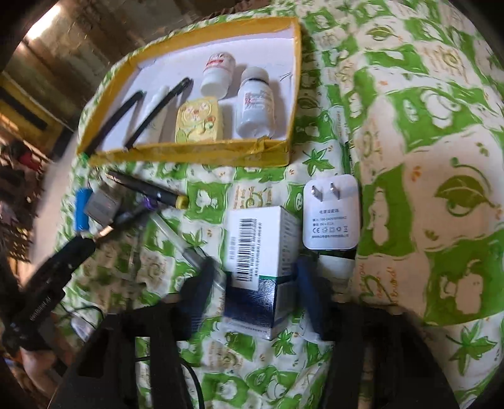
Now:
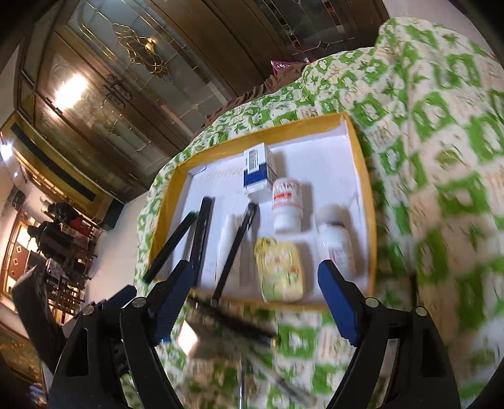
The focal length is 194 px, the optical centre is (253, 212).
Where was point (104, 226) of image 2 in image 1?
[52, 157]
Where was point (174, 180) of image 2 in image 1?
[122, 70]
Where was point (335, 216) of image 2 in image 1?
[259, 74]
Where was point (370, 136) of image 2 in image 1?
[317, 40]
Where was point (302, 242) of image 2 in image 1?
[227, 104]
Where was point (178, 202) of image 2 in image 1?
[122, 89]
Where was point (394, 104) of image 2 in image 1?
[346, 19]
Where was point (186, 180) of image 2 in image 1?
[133, 72]
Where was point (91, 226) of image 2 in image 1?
[41, 161]
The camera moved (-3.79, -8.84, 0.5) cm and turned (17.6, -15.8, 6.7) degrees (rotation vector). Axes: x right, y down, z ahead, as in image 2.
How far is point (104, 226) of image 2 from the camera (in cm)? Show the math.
Same point in image 1: (52, 157)
Lens distortion: too large to triangulate
Estimated depth ~ 219.6 cm
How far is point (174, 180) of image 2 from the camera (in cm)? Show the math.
Same point in image 1: (122, 70)
Lens distortion: too large to triangulate
Estimated depth ~ 34.9 cm
